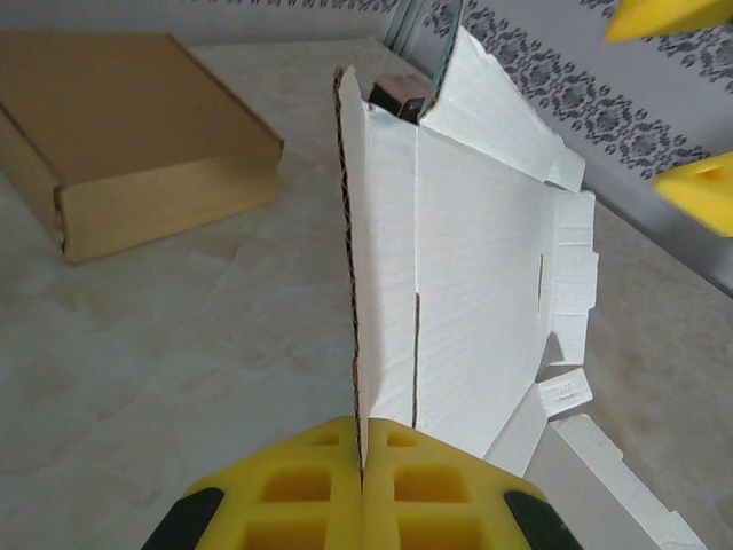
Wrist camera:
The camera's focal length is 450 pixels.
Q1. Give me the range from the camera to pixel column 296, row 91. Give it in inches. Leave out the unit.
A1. 19.5

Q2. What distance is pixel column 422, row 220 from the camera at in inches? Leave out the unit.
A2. 4.8

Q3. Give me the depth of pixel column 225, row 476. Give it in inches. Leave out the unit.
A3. 2.7

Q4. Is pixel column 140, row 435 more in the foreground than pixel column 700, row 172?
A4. no

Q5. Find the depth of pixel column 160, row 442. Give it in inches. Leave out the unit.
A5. 8.2

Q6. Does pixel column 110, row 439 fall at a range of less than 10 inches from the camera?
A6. yes

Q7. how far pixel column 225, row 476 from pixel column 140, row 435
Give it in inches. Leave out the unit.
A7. 6.6

